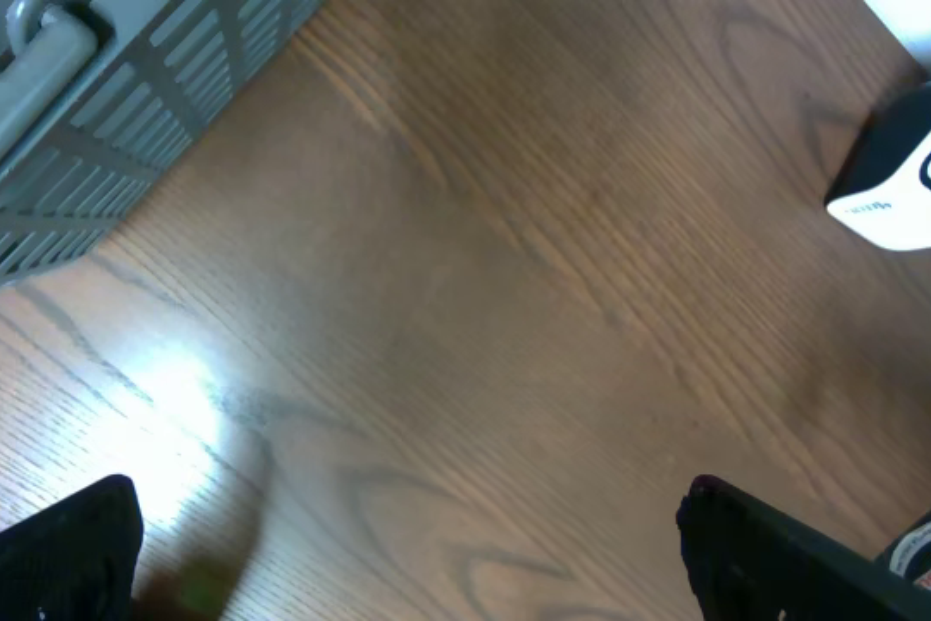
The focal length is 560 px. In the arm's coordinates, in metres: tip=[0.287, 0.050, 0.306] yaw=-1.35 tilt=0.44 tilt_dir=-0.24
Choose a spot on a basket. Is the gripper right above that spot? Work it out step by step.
Basket: pixel (56, 156)
Going straight down, the gripper lands at: (313, 329)
Gap right in the image ≈ -0.091 m
Gap up in the image ≈ 0.077 m
Image right, in the arm's axes = (cos(yaw), sin(yaw)) = (cos(-1.35), sin(-1.35)) = (0.219, -0.976)
Image up, in the arm's axes = (-sin(yaw), cos(yaw)) = (0.976, 0.219)
Move = gap right * image right + gap up * image up = -0.091 * (0.219, -0.976) + 0.077 * (0.976, 0.219) = (0.055, 0.106) m
Goal = tip + move = (0.287, 0.050) + (0.055, 0.106) = (0.342, 0.156) m
Distance to move = sqrt(0.055^2 + 0.106^2) = 0.119 m
Lined up (within 0.02 m)? 0.119 >= 0.02, so no
